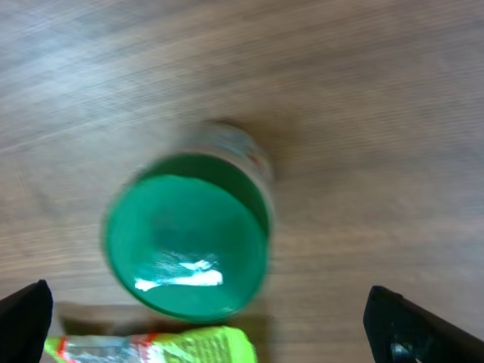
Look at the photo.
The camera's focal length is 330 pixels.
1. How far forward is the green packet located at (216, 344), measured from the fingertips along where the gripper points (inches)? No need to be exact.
It's 4in.
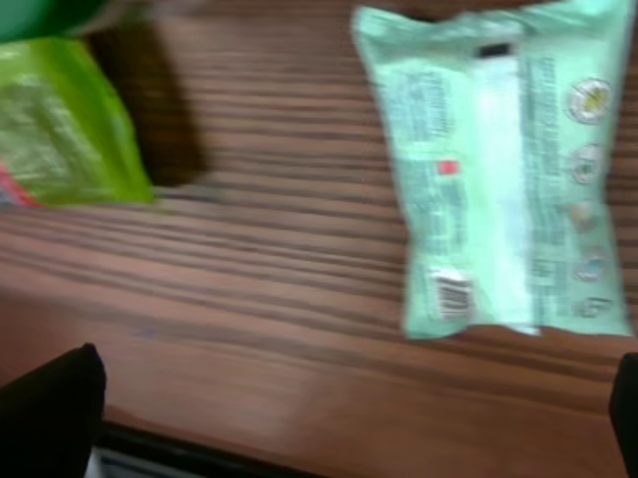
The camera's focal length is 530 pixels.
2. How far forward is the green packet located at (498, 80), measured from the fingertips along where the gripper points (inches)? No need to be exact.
It's 3in.
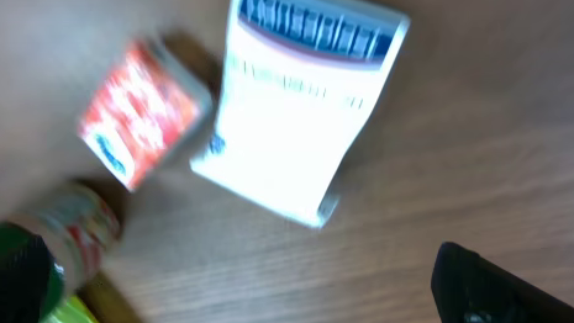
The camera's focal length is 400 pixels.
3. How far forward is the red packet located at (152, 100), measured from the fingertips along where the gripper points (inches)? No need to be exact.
It's 5in.
